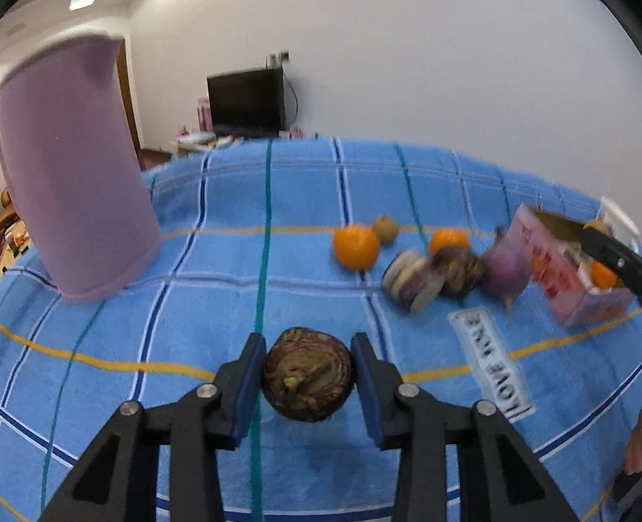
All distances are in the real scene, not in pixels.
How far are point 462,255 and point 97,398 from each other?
0.281 m

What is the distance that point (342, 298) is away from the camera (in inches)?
7.67

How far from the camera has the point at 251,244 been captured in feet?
0.787

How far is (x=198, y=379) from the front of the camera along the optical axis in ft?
0.433

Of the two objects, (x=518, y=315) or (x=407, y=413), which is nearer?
(x=407, y=413)

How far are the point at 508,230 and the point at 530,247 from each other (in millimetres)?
51

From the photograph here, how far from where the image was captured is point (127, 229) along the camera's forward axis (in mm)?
190

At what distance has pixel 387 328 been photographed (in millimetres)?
174

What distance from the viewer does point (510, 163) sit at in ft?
3.227

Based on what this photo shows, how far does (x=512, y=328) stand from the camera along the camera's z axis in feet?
0.564

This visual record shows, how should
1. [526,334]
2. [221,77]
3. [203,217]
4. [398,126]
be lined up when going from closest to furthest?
[526,334] → [203,217] → [398,126] → [221,77]

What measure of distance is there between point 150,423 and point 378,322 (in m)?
0.151

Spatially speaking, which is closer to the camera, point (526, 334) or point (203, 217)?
point (526, 334)

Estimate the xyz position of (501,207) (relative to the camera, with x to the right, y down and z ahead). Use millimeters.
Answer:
(247, -76, 298)

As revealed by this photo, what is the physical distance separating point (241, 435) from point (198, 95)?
2.743 meters

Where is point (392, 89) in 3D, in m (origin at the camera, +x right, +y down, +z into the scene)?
(0.382, -0.894, 1.142)

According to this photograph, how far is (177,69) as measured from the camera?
1.925 metres

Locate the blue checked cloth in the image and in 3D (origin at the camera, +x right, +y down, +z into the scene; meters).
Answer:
(211, 254), at (-0.097, -0.006, 0.223)
